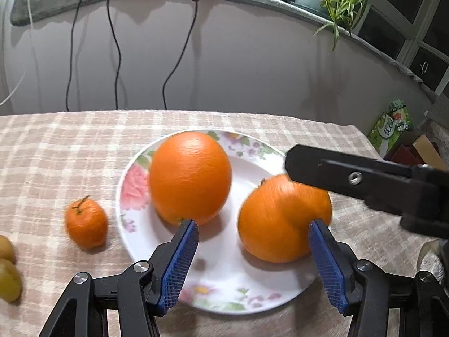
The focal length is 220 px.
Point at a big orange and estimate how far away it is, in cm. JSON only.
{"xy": [189, 175], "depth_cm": 14.2}
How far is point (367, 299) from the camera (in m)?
0.06
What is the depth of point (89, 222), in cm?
12.1
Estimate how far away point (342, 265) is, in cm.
7.6
